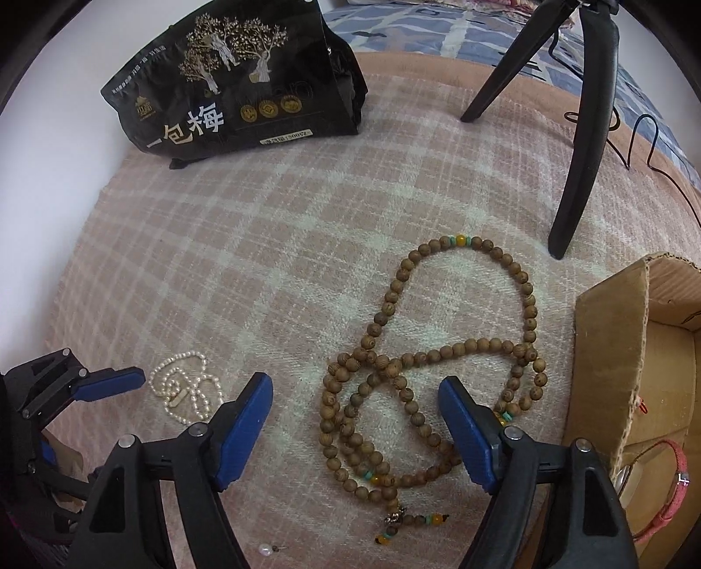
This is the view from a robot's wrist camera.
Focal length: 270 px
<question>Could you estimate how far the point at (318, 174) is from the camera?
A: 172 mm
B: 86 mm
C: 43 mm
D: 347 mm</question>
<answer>A: 172 mm</answer>
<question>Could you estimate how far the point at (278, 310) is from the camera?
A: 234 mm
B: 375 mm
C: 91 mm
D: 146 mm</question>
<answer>D: 146 mm</answer>
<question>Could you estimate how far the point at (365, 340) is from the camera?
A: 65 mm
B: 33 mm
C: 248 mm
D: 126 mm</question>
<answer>D: 126 mm</answer>
